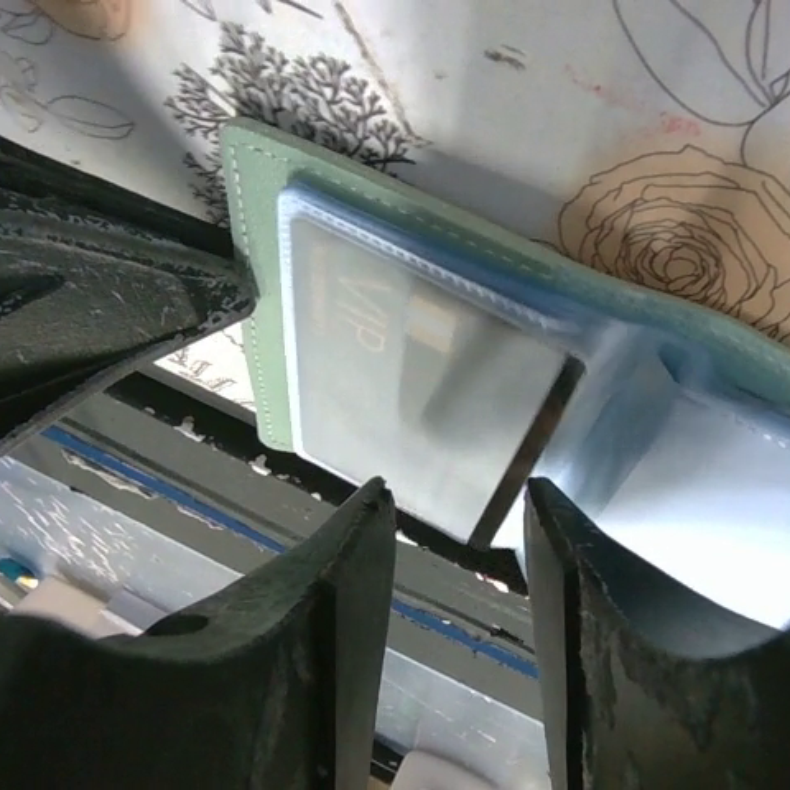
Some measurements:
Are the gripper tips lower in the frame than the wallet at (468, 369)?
yes
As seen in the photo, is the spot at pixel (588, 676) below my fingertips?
yes
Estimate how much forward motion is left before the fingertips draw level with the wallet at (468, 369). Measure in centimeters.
0.8cm
